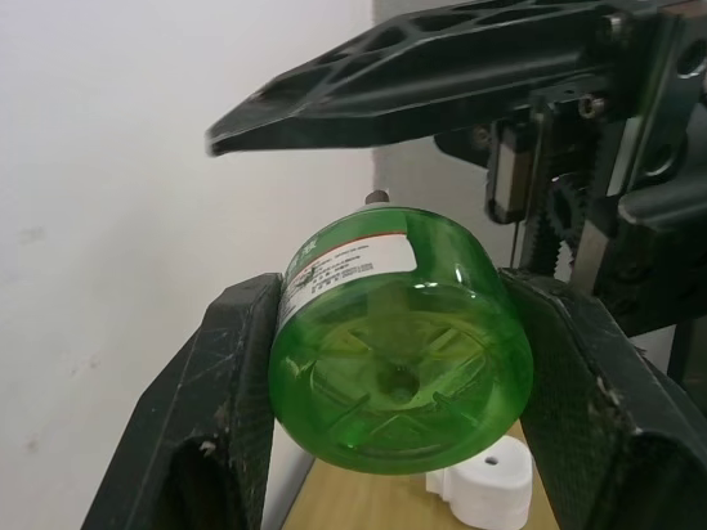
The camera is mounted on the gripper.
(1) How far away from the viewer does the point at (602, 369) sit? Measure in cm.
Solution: Close to 6.4 cm.
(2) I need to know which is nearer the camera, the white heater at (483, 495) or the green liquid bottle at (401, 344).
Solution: the green liquid bottle
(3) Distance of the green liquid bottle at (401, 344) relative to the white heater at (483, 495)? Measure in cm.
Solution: Roughly 33.5 cm.
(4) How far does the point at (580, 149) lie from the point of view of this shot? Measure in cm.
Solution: 10.4 cm.
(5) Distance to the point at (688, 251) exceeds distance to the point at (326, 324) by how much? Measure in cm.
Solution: By about 2.5 cm.
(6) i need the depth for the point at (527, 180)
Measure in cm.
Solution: 11.3 cm, roughly.
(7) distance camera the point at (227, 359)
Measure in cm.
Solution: Somewhere near 6.9 cm.
